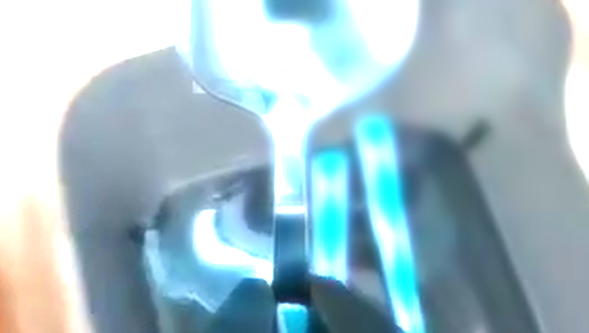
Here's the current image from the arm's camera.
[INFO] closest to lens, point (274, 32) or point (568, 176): Point (274, 32).
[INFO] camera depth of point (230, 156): 24.4 centimeters.
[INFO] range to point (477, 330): 23.6 centimeters.
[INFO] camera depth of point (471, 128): 25.8 centimeters.
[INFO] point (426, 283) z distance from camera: 24.1 centimeters.
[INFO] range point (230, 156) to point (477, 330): 10.3 centimeters.
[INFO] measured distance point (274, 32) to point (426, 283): 15.4 centimeters.
